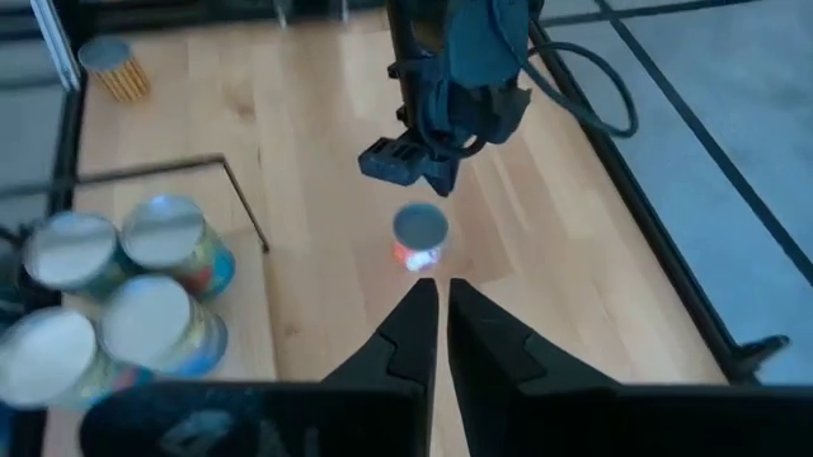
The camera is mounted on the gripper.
Straight-line range from the fingertips to the grey-blue lid at (419, 224): 35.7 centimetres.
Compared with the jaws, the can at (173, 245) is off to the left.
The along-axis distance from the fingertips to the can at (173, 245) works out to 22.7 centimetres.
